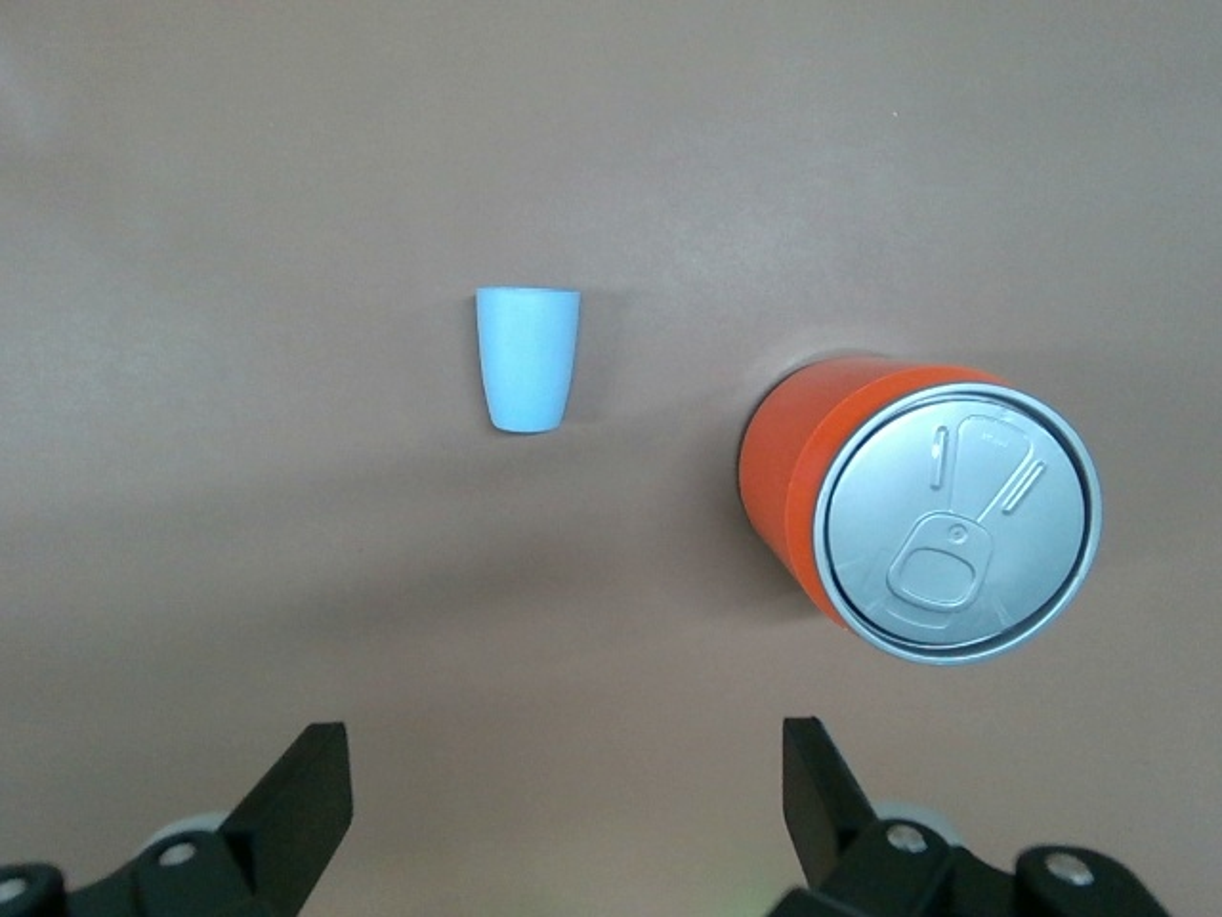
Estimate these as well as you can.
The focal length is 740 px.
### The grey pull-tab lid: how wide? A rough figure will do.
About 16 cm.

